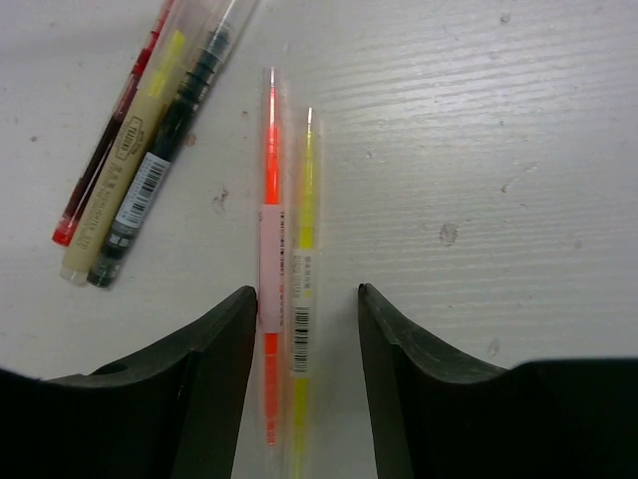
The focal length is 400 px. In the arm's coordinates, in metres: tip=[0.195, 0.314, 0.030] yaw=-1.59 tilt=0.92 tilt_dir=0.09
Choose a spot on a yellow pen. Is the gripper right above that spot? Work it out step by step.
Yellow pen: pixel (304, 258)
Where the gripper would land: (309, 292)
Gap right in the picture ≈ -0.001 m
Gap up in the picture ≈ 0.013 m
Picture right, in the arm's axes = (cos(yaw), sin(yaw)) = (cos(-1.59), sin(-1.59)) = (-0.019, -1.000)
Picture up, in the arm's axes = (-sin(yaw), cos(yaw)) = (1.000, -0.019)
Move = gap right × picture right + gap up × picture up = -0.001 × (-0.019, -1.000) + 0.013 × (1.000, -0.019) = (0.013, 0.001) m
Target = tip + move = (0.195, 0.314) + (0.013, 0.001) = (0.208, 0.315) m
Length of the move = √(0.013² + 0.001²) = 0.013 m
Lined up (within 0.02 m)? 0.013 < 0.02, so yes
